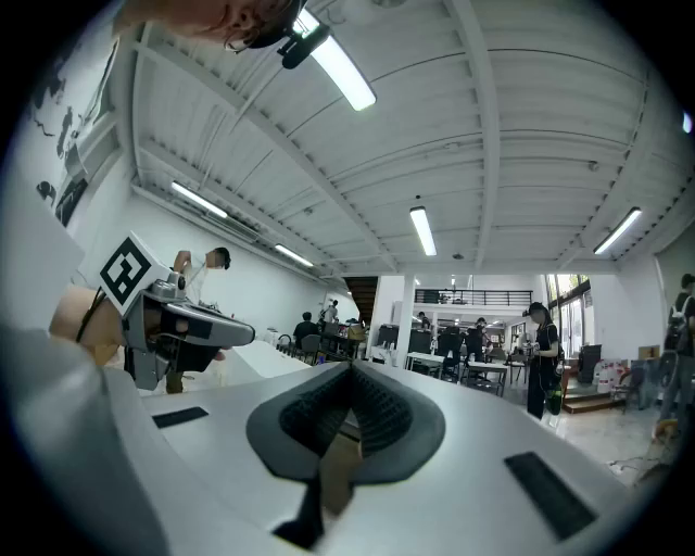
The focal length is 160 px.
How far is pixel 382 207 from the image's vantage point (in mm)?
2515

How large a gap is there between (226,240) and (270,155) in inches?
129.74

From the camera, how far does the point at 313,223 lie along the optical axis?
3311 mm

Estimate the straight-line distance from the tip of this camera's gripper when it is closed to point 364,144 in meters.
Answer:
2.14

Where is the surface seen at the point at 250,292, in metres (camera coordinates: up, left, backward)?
(-0.400, 3.024, -4.518)

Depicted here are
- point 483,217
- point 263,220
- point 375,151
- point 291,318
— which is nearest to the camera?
point 375,151

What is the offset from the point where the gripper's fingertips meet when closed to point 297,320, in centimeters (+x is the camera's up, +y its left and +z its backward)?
(-145.5, 193.9, -562.3)

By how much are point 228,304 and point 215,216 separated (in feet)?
7.83

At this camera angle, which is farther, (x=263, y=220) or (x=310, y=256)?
(x=310, y=256)

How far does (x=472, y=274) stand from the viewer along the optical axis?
3.38 meters

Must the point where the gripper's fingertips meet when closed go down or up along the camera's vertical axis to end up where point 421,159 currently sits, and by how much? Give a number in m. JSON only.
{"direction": "up", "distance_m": 1.426}

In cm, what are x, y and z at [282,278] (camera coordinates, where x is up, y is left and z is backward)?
(2.9, 230.8, -537.8)

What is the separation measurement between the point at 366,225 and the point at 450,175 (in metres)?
1.69

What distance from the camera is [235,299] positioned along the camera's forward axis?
4166mm

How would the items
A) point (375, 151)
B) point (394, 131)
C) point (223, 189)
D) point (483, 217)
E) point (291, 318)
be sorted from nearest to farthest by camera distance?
point (394, 131), point (375, 151), point (483, 217), point (223, 189), point (291, 318)

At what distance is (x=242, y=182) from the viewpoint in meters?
2.36

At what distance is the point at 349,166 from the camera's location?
188.6 centimetres

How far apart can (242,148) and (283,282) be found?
13.965 ft

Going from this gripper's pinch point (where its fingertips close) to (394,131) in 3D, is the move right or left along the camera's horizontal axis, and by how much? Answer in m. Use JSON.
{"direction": "right", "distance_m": 0.462}

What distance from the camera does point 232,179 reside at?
2278 mm

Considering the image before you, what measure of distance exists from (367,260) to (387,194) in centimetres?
247.6

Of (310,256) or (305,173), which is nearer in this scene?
(305,173)

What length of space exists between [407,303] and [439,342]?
47.51 inches

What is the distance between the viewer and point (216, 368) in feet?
6.51

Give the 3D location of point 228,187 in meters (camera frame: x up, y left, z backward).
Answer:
(1.753, 2.320, -2.473)

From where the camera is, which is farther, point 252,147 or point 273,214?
point 273,214

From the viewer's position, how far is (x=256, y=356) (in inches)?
73.01
